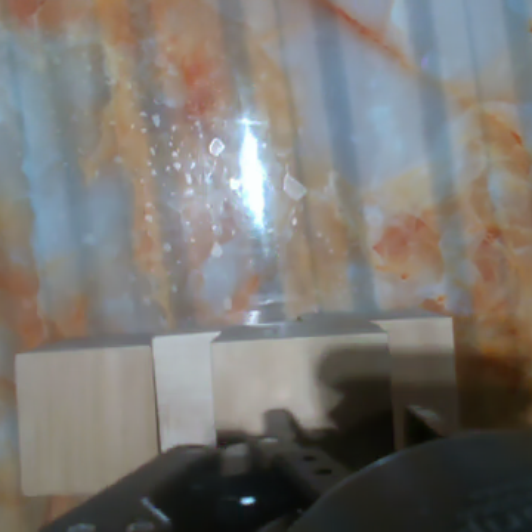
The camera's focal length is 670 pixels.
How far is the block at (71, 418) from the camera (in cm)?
28.4
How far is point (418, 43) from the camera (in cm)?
32.6
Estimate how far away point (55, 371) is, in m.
0.281
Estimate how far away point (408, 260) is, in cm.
32.7
